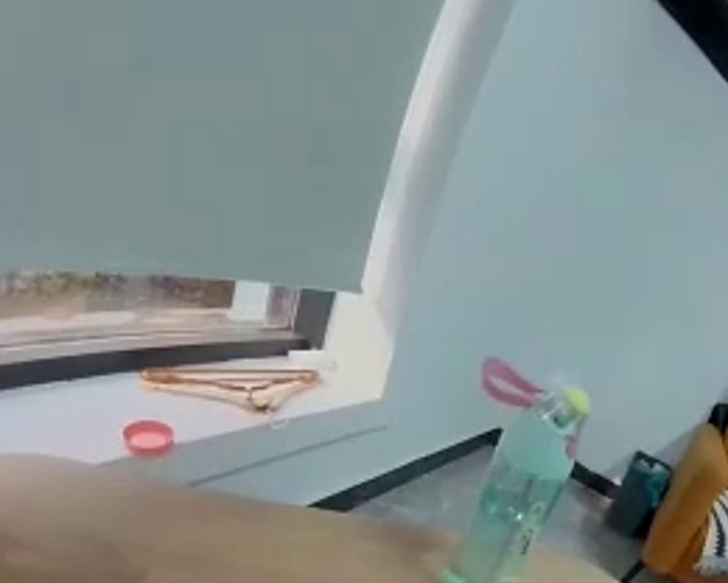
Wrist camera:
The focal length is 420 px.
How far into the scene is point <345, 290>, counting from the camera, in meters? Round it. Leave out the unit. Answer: 1.06
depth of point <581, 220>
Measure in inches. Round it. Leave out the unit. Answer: 63
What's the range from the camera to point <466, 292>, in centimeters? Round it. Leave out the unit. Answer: 120
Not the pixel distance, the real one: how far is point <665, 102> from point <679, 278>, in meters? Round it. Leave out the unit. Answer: 0.78
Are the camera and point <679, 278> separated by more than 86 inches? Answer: No.
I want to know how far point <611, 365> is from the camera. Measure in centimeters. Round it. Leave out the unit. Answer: 158
